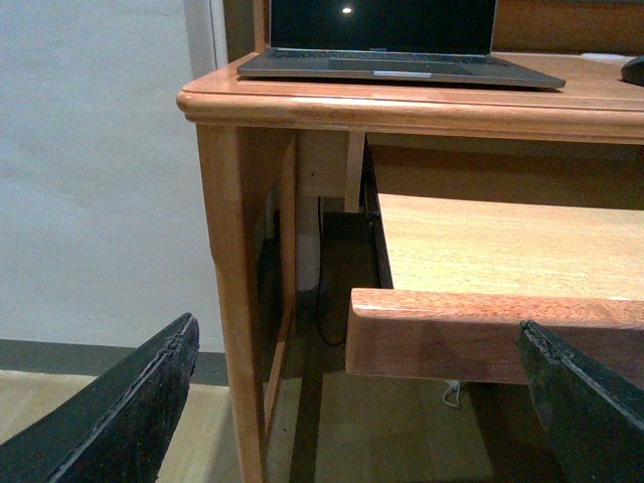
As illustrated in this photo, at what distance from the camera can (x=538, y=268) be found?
0.264 meters

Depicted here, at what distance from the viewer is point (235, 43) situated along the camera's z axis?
2.109 feet

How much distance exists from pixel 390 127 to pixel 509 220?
0.121 m

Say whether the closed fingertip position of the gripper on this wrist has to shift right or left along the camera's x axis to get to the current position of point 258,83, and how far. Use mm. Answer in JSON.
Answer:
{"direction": "left", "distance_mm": 64}

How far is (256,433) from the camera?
0.584 meters

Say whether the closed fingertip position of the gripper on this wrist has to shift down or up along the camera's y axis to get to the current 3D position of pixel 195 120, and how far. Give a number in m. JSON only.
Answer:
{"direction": "up", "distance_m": 0.125}

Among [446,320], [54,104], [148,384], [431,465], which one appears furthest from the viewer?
[431,465]

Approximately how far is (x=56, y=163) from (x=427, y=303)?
70.2 cm

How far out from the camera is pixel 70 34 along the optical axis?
1.861ft

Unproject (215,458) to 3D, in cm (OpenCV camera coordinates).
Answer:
(-21.5, 42.9, 81.0)

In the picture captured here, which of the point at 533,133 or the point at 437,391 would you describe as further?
the point at 437,391

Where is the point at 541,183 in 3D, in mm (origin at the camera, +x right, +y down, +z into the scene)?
(216, -62, 390)

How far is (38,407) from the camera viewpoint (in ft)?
2.888

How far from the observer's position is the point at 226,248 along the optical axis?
15.99 inches

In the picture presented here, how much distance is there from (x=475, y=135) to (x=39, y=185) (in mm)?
715

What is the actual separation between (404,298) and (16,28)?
683 mm

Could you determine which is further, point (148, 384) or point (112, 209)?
point (112, 209)

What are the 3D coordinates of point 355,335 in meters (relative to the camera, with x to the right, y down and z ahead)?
(0.017, 0.045, 0.204)

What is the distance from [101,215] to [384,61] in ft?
1.850

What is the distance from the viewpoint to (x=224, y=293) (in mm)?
439

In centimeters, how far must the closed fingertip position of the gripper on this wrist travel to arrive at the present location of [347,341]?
11.5

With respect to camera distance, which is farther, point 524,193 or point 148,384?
point 524,193

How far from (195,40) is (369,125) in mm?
401

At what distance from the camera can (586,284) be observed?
0.250 metres

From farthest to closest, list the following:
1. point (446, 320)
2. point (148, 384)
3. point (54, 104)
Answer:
point (54, 104), point (446, 320), point (148, 384)

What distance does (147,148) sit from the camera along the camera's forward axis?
65.0 centimetres

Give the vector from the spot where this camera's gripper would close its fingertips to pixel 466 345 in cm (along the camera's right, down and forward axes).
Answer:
(6.4, 2.8, 10.0)
